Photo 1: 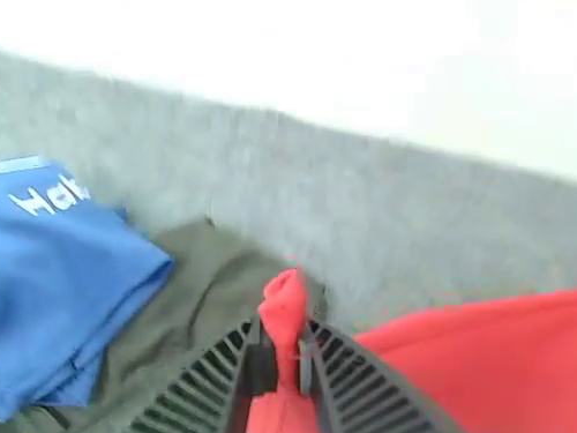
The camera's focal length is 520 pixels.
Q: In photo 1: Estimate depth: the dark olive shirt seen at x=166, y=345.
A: 36.7 cm
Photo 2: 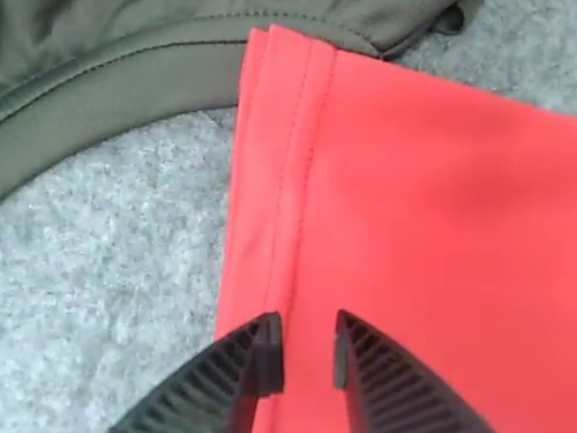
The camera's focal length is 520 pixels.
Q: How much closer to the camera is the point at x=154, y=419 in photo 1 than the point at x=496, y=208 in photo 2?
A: 5.8 cm
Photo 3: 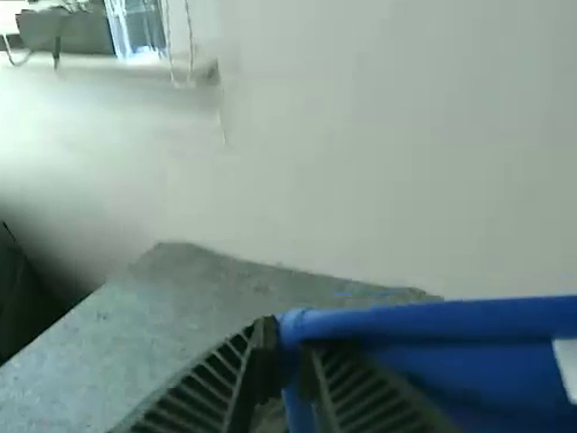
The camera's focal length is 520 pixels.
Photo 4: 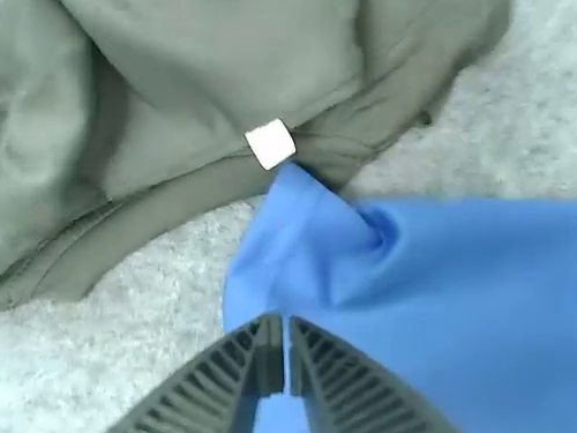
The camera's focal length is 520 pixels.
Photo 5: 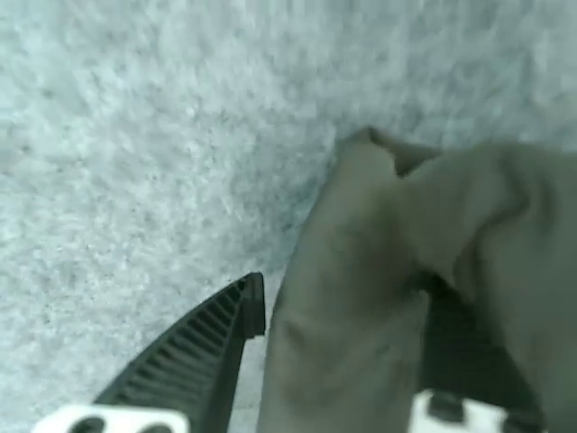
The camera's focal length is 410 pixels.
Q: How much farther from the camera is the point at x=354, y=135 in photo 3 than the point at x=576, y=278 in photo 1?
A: 11.6 cm
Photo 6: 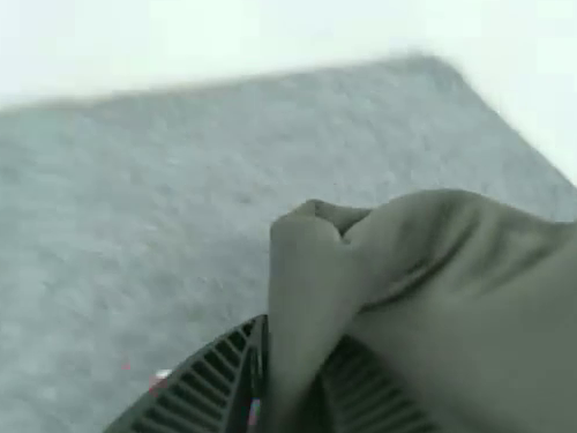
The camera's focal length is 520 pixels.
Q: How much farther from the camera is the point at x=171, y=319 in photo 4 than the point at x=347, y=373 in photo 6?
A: 8.6 cm
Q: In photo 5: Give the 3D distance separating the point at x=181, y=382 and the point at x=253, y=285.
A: 4.2 cm
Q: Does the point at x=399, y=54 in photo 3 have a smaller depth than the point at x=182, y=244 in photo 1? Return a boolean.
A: false
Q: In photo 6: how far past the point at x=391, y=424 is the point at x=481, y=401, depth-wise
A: 6.2 cm
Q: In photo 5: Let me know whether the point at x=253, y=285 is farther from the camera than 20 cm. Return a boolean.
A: false
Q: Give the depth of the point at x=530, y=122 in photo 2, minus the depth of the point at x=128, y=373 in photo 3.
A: -29.3 cm
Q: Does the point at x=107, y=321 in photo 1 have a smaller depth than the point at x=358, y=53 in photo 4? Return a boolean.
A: false
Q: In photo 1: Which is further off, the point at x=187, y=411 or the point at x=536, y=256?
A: the point at x=536, y=256
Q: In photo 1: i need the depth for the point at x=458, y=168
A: 50.9 cm
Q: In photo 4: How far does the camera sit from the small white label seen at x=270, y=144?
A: 17.0 cm
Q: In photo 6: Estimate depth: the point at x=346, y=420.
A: 9.3 cm
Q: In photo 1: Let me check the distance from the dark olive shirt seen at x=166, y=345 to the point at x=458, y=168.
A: 31.9 cm
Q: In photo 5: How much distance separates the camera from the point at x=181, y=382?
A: 8.6 cm
